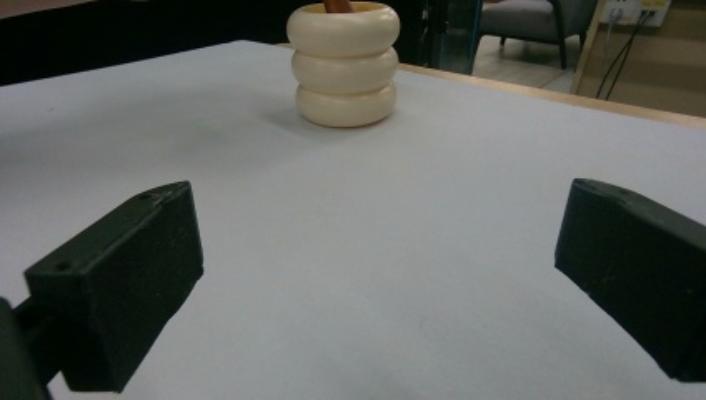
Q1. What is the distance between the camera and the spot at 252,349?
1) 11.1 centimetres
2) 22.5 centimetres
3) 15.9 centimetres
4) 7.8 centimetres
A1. 3)

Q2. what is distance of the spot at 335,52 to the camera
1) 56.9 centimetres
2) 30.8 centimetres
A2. 2)

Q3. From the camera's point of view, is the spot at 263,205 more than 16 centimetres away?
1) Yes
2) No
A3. 1)

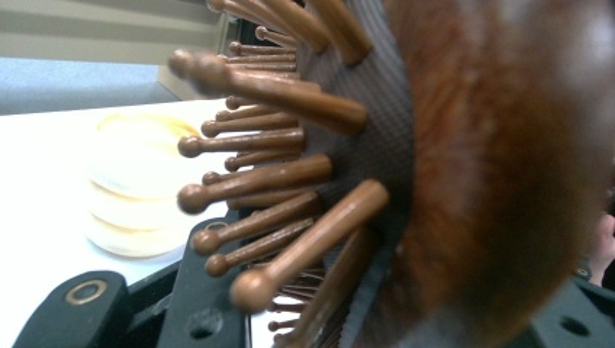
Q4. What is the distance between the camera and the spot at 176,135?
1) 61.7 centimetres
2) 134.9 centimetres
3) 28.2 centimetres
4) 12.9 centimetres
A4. 3)

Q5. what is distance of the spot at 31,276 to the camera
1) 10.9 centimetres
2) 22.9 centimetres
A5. 2)

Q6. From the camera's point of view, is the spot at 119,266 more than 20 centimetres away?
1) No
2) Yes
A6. 2)

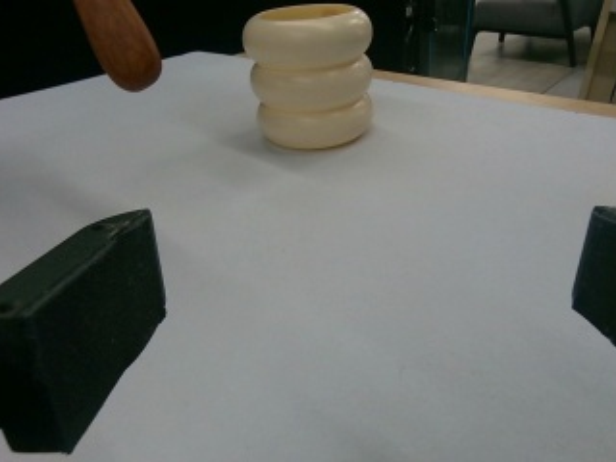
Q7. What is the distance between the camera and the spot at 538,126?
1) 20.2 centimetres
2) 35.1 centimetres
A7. 2)

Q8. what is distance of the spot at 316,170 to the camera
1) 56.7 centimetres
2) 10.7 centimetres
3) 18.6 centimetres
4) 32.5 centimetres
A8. 4)

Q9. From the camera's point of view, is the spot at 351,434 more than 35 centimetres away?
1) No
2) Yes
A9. 1)

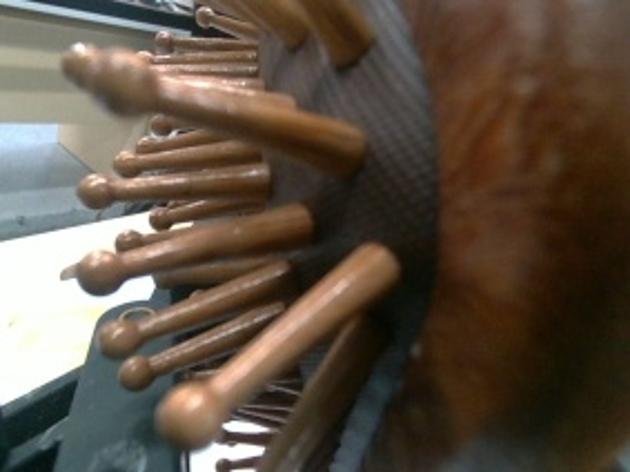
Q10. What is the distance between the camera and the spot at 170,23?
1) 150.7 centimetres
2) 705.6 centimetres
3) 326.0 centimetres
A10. 1)

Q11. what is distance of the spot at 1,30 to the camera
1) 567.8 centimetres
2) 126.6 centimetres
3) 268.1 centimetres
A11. 2)

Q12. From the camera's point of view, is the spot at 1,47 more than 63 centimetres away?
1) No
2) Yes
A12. 2)

